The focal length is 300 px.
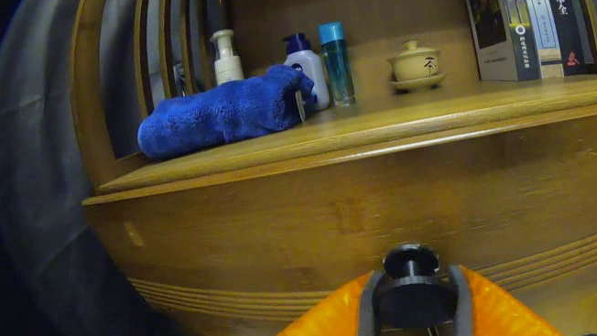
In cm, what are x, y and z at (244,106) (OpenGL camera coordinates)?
(-4.9, 5.7, -25.0)

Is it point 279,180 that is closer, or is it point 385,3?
point 279,180

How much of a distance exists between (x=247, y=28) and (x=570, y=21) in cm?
52.9

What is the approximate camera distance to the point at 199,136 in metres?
0.274

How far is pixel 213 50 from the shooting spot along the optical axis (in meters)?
0.459

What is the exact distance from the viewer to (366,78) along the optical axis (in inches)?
18.86

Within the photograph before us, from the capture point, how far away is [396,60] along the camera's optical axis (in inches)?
15.09

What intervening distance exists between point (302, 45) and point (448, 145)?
36.1 centimetres

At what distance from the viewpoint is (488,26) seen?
30.6cm

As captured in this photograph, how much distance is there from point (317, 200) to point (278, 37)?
0.453m

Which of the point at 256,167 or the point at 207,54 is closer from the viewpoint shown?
the point at 256,167

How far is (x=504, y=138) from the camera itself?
11.9cm

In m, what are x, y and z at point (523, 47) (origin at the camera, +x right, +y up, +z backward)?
(0.240, 0.163, -0.242)

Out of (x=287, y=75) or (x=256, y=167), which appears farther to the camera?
(x=287, y=75)

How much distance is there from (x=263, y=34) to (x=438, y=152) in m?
0.486

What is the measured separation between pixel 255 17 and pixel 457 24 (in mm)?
368

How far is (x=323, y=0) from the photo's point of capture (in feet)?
1.497

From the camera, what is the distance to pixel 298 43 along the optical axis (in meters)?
0.423

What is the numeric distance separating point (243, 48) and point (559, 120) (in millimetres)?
537

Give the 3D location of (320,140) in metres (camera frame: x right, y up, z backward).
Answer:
(0.012, 0.017, -0.160)

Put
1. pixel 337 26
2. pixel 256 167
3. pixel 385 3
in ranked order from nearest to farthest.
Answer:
1. pixel 256 167
2. pixel 337 26
3. pixel 385 3

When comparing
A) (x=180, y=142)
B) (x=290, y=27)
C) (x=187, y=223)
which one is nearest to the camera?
(x=187, y=223)

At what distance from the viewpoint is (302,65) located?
1.393ft
